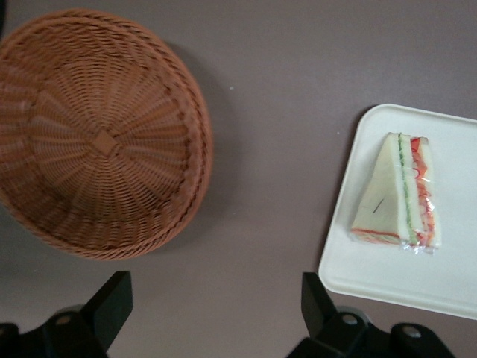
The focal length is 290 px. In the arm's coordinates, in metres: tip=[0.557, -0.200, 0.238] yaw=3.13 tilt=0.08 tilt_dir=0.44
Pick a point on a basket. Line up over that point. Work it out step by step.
Basket: at (106, 132)
Where the gripper would land: (243, 186)
Gap right in the picture ≈ -0.175 m
Gap up in the picture ≈ 0.076 m
Picture right, in the arm's axes = (cos(yaw), sin(yaw)) = (cos(3.13), sin(3.13)) = (-1.000, 0.012)
Picture up, in the arm's axes = (-sin(yaw), cos(yaw)) = (-0.012, -1.000)
Move = gap right × picture right + gap up × picture up = -0.175 × (-1.000, 0.012) + 0.076 × (-0.012, -1.000) = (0.174, -0.078) m
Goal = tip + move = (0.557, -0.200) + (0.174, -0.078) = (0.731, -0.278) m
Distance to move = √(0.174² + (-0.078)²) = 0.191 m
Lined up to begin with (within 0.02 m)? 0.191 ≥ 0.02, so no
